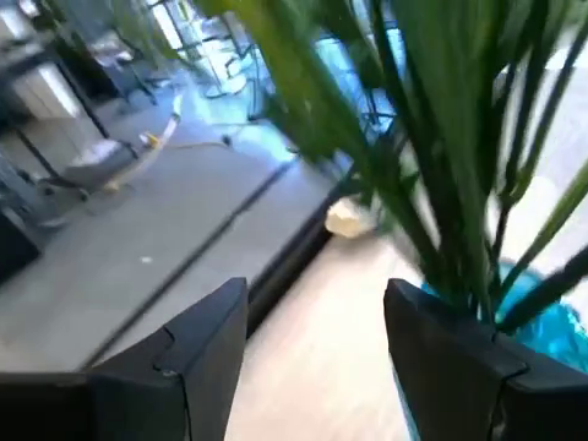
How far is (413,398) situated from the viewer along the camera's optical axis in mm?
89

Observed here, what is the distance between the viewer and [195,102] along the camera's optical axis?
3.148 m

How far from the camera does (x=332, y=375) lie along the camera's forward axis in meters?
0.242

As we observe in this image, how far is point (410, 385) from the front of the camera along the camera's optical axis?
0.090 metres

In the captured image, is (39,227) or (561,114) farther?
(39,227)

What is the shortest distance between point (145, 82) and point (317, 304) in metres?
3.736

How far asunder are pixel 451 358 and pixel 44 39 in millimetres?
3425

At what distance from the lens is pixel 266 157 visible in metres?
2.190

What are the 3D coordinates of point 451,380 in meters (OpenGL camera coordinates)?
(0.029, -0.030, -0.074)

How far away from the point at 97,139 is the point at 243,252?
6.323ft

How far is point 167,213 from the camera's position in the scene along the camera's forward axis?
2.093m

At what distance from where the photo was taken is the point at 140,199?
91.37 inches

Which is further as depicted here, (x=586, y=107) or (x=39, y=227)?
(x=39, y=227)

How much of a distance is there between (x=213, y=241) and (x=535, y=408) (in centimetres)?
178.2

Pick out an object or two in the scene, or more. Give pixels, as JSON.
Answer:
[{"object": "blue vase", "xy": [556, 337]}]

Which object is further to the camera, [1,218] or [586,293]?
[1,218]

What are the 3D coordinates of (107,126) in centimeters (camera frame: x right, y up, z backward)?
(-160.3, 80.2, -335.5)

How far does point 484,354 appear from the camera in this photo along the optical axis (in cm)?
6.5
